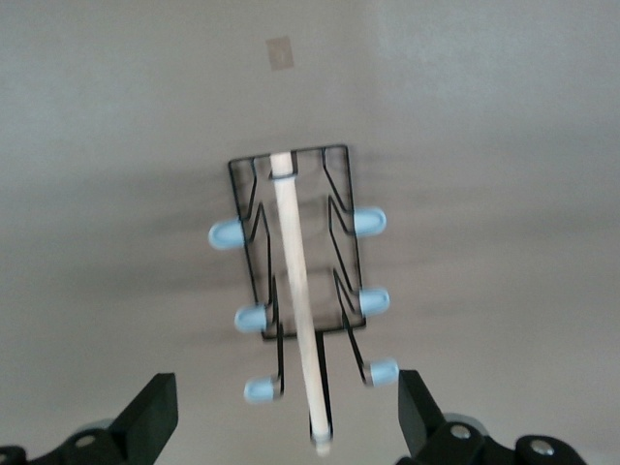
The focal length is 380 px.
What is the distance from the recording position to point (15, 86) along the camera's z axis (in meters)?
0.383

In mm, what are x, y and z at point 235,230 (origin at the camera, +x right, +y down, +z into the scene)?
(-57, -5, 279)

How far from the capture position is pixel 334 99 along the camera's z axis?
39.8 centimetres

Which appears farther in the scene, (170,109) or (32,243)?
(32,243)

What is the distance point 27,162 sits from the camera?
1.333ft

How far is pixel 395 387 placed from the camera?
515 mm

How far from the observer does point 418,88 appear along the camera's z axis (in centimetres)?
39.8

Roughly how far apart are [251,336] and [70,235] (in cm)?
24.6

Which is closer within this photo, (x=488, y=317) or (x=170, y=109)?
(x=170, y=109)

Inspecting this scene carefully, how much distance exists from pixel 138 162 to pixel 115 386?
0.995 ft

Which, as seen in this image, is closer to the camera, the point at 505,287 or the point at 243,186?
the point at 243,186

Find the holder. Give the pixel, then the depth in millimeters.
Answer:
(295, 252), 266 millimeters

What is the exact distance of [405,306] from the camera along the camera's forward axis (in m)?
0.478

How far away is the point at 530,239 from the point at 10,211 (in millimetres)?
611

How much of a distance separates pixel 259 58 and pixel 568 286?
0.465 m

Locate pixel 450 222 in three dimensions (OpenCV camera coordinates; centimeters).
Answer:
(16.4, -1.7, 44.6)

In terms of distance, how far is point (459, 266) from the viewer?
0.463 meters

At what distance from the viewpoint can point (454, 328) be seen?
49.0cm
